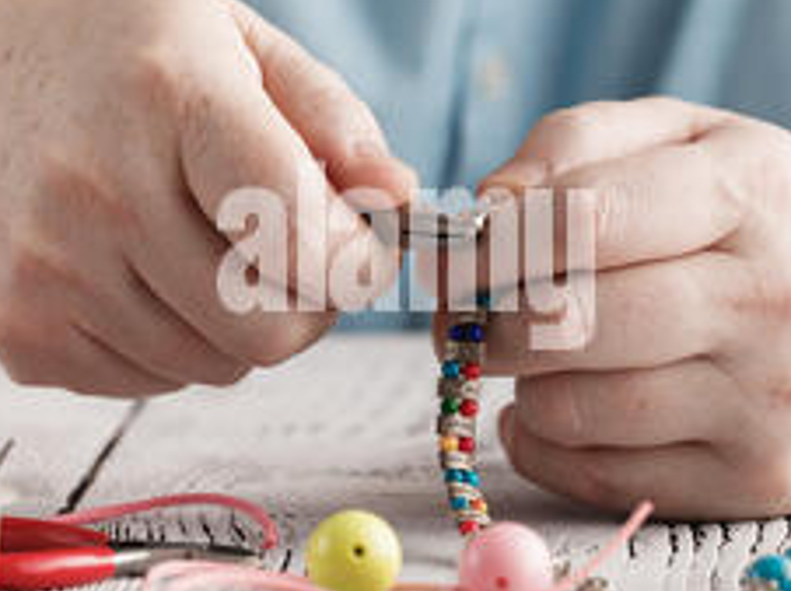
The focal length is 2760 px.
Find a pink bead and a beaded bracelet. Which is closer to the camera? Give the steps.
Pink bead: at (505, 568), depth ~ 56.0 cm
Beaded bracelet: at (463, 414), depth ~ 63.2 cm
Compare the depths: 56.0 < 63.2
Closer: pink bead
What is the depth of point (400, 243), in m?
0.608
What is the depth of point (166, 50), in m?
0.619
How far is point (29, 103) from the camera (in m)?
0.660
